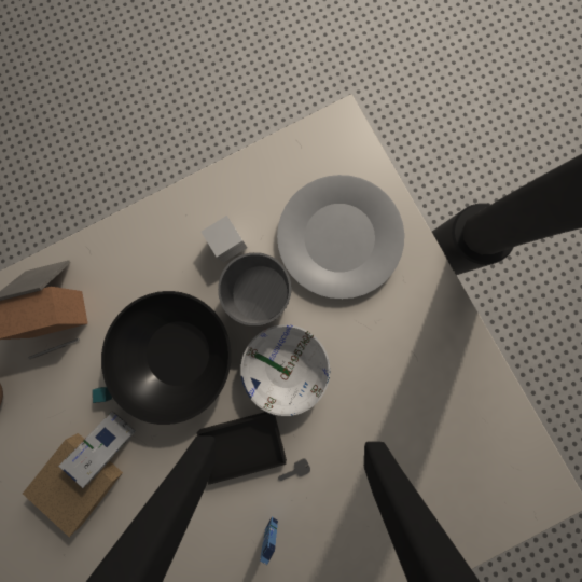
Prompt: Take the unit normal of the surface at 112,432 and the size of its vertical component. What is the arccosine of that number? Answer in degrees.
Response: 25

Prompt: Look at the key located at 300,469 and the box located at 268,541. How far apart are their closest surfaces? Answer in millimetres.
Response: 50

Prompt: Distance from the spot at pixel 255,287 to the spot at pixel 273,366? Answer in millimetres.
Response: 118

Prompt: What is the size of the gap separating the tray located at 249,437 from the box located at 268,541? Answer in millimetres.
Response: 68

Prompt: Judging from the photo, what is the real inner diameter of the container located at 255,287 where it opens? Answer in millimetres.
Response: 88

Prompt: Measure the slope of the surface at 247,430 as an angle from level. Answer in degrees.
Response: 0

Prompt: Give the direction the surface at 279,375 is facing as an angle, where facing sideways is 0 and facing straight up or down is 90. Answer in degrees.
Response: 90

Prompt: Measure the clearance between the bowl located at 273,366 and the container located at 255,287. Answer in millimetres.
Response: 7

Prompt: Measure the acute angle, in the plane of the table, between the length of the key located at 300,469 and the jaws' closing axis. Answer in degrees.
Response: 27

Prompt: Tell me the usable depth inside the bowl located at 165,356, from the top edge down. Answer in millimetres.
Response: 44

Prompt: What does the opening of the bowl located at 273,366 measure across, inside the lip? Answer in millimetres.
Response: 114

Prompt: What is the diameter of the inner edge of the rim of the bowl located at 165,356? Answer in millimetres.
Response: 168

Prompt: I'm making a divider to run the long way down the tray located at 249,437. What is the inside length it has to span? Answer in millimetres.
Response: 104

